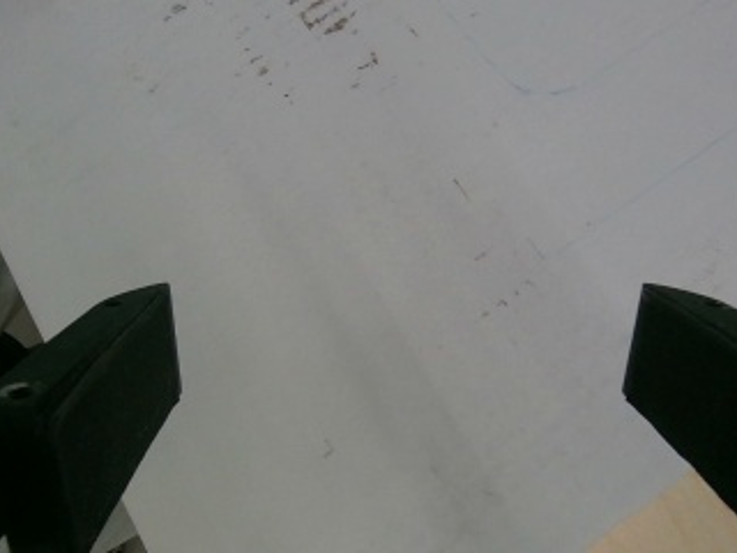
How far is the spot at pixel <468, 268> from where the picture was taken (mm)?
273 mm
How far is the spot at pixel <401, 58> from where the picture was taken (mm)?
304 mm
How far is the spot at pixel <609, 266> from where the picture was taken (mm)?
273 mm
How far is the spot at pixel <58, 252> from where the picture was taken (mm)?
277 mm
